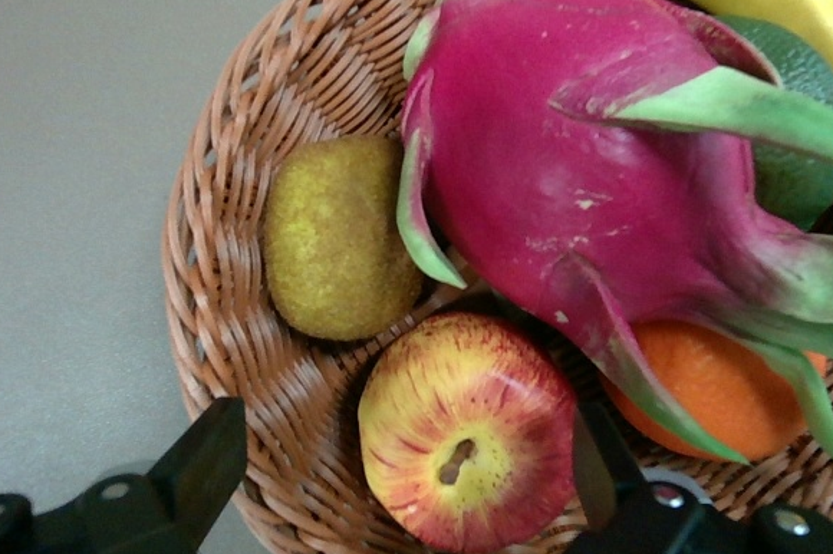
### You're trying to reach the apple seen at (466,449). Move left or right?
right

